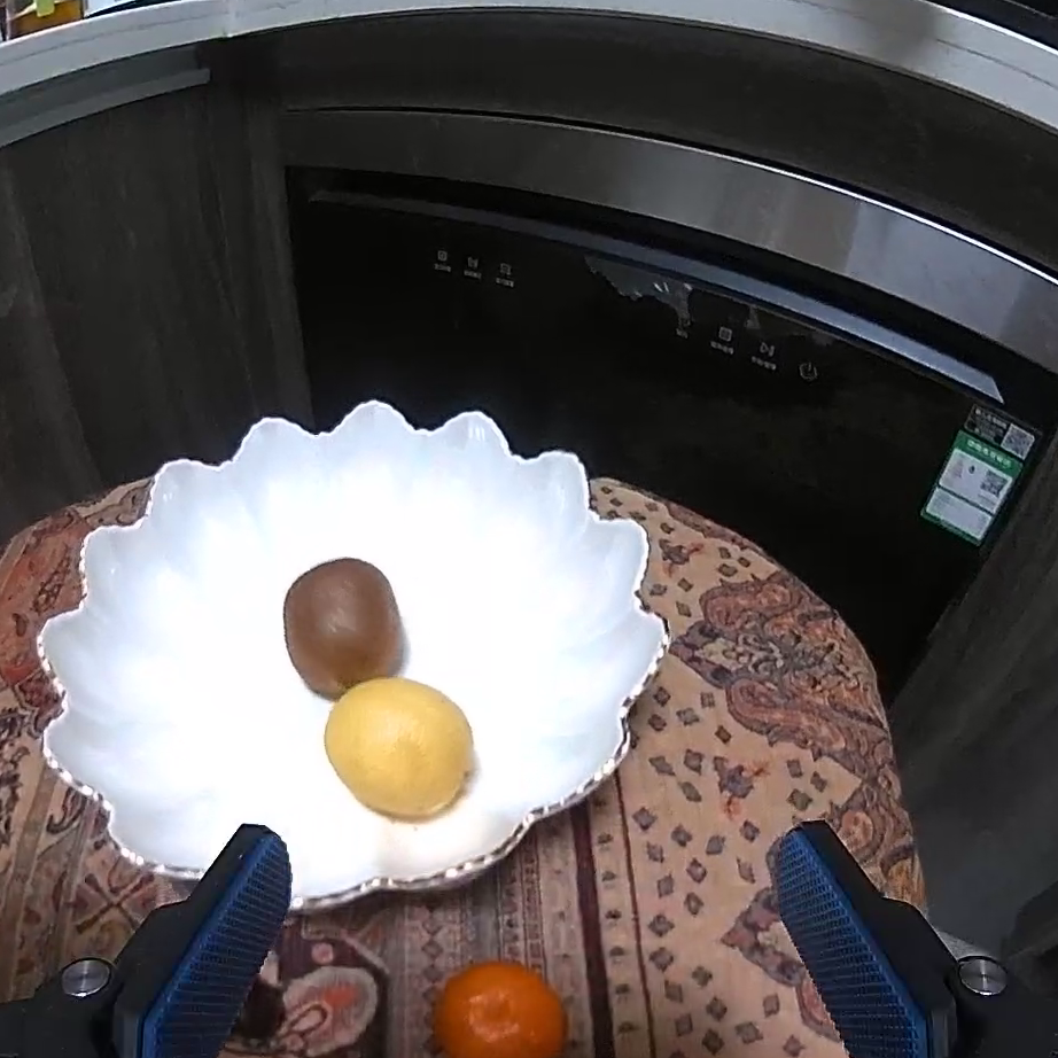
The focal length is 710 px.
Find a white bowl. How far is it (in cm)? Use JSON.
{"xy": [141, 648], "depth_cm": 31.8}
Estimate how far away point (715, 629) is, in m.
0.382
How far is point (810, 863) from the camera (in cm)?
9.8
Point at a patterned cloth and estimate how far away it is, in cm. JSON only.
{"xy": [751, 763], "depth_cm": 32.7}
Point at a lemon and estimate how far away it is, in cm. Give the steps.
Pixel: (399, 747)
Opposite edges: (325, 722), (472, 775)
Span in the image = sqrt((472 - 325)^2 + (775 - 722)^2) = 156 px
Real span ≈ 6.3 cm
Depth = focal length * real span / span in the image = 710 * 6.3 / 156 = 28.7 cm
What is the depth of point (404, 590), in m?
0.380
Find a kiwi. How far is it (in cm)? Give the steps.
Pixel: (340, 627)
Opposite edges: (286, 645), (398, 608)
Span in the image = sqrt((398 - 286)^2 + (645 - 608)^2) = 118 px
Real span ≈ 5.6 cm
Depth = focal length * real span / span in the image = 710 * 5.6 / 118 = 33.7 cm
